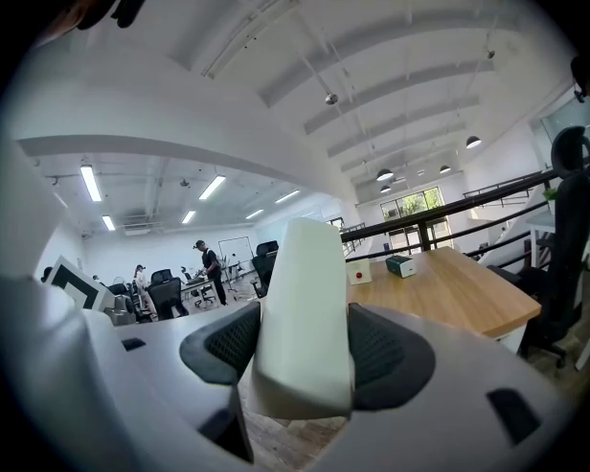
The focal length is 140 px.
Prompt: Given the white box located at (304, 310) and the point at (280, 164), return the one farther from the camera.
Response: the point at (280, 164)

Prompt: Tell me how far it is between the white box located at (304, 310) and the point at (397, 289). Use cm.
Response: 61.8 cm

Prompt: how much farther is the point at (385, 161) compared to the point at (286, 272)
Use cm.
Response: 456.5 cm

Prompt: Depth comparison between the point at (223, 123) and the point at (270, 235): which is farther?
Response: the point at (270, 235)

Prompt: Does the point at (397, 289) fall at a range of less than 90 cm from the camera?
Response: yes

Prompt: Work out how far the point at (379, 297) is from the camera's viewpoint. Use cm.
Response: 50.7 cm

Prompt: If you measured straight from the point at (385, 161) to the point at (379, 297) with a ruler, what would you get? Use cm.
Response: 609.8 cm

